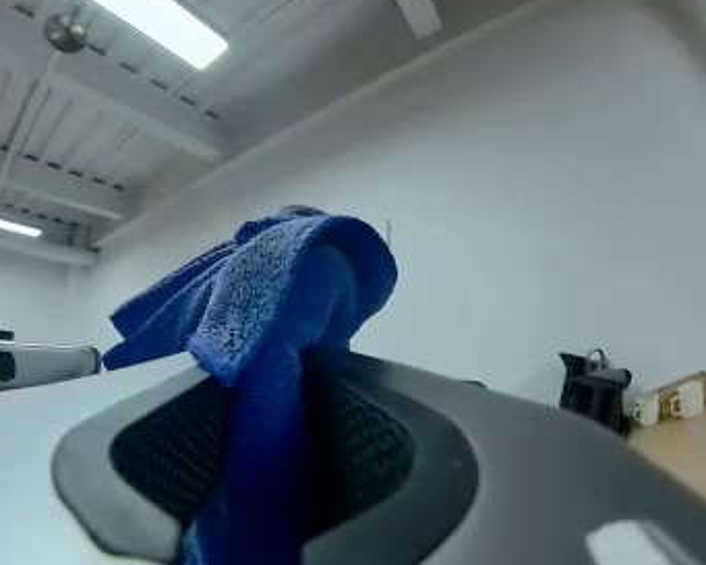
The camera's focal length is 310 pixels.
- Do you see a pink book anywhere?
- no
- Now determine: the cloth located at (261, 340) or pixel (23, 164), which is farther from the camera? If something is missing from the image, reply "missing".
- pixel (23, 164)
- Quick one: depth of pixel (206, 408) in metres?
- 0.082 meters
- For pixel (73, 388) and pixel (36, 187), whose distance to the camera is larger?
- pixel (36, 187)
